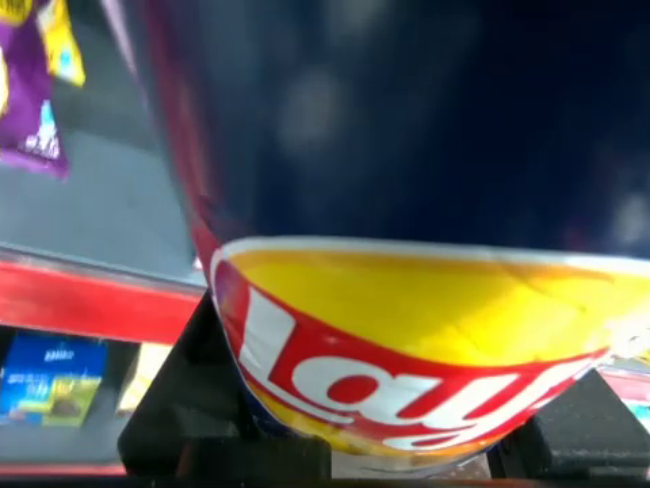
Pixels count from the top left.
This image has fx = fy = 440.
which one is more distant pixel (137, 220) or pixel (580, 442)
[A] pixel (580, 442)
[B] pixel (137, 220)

[B]

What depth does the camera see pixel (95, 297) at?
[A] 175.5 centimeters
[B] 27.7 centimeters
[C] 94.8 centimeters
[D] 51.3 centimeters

[B]

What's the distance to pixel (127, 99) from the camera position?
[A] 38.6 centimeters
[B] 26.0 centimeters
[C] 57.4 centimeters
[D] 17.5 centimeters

[A]

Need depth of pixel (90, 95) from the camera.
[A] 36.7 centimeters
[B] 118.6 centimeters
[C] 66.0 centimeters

[A]

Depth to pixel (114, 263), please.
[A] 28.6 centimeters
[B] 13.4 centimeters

[A]

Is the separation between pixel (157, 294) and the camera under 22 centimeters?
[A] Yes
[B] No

[B]

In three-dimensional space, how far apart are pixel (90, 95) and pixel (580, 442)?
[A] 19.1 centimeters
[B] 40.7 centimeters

[B]

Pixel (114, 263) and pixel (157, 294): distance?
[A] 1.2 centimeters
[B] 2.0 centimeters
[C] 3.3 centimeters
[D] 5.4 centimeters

[C]

